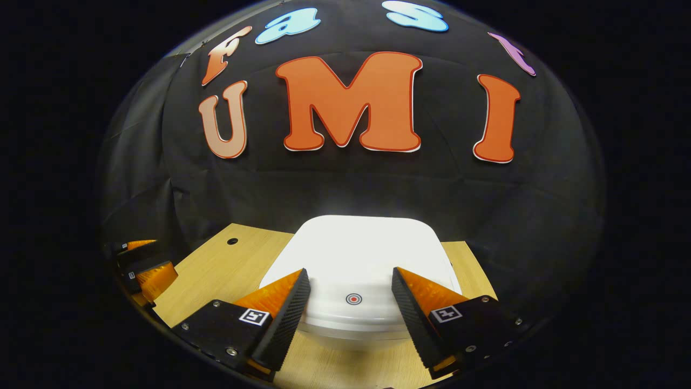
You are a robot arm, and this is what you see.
The z-distance from the camera to the spot at pixel x=277, y=300 is 4 inches.
The distance from the camera to the spot at pixel x=230, y=282 is 15 inches.
Along the camera's viewing axis, the spot at pixel x=488, y=202 is 15 inches out.
Out of the spot at pixel x=386, y=102 and the spot at pixel x=441, y=158, closest to the camera is the spot at pixel x=386, y=102.
